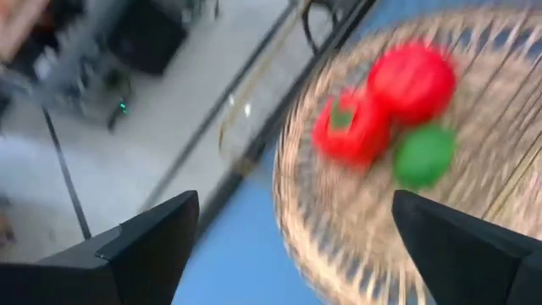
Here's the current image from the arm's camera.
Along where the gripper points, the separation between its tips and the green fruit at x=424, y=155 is 13.1 cm.
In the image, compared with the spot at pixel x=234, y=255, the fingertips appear higher.
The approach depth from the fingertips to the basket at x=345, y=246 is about 14.8 cm.
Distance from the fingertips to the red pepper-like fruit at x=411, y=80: 20.0 cm.
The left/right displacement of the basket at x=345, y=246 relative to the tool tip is 6.7 cm to the right.
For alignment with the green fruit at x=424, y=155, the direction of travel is right.
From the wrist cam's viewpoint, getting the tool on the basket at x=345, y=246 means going down.
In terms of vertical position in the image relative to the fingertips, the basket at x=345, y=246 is further down.
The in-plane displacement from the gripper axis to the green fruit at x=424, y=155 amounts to 12.4 cm to the right and 2.7 cm down.
